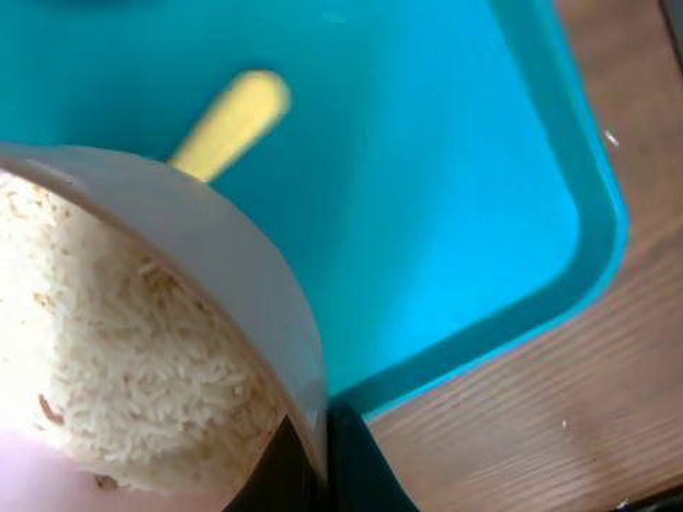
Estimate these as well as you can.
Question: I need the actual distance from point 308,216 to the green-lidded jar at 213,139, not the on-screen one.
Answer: I'd need a view that shows the green-lidded jar, and this one doesn't.

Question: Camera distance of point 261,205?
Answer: 21.7cm.

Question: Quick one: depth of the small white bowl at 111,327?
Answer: 9.8cm.

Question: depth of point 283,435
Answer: 7.4cm.

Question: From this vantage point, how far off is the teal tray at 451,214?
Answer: 22.5cm.

